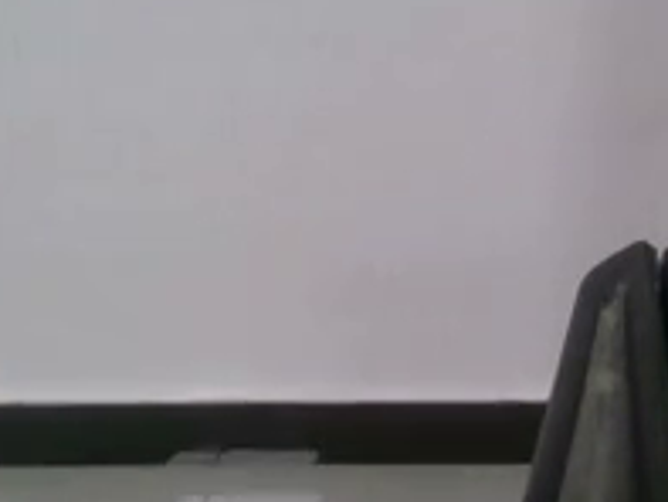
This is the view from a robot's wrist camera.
Query: How far is the black skirting at (201, 429) from me, looking through this camera (inches)? Reply in plain English.
Result: The depth at the black skirting at (201, 429) is 29.6 in.
Query: Distance of point (106, 313) from the lens (inches)? Reply in plain English.
Result: Point (106, 313) sits 28.3 in from the camera.
Query: Along the viewing direction, how far away is point (289, 374) (inches)? Reply in plain English.
Result: The z-distance from the camera to point (289, 374) is 28.5 in.
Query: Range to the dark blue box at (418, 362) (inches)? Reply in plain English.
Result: I don't see any dark blue box in this image.
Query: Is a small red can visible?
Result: No.
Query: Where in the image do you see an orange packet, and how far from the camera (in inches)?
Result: I can't see the orange packet here.
